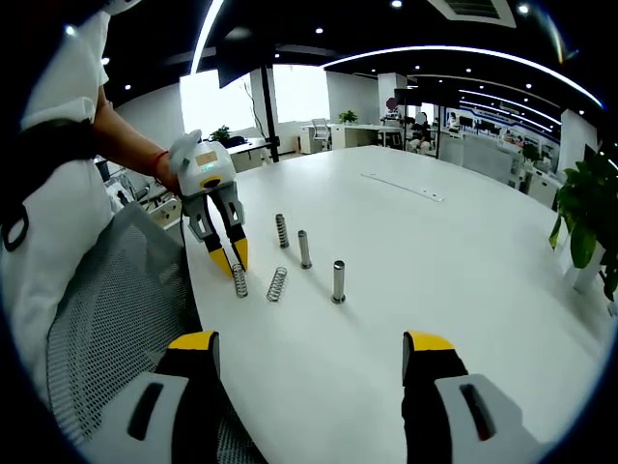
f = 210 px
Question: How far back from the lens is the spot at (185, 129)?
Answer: approx. 331cm

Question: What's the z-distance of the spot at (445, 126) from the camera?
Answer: approx. 477cm

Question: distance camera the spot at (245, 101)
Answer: approx. 369cm

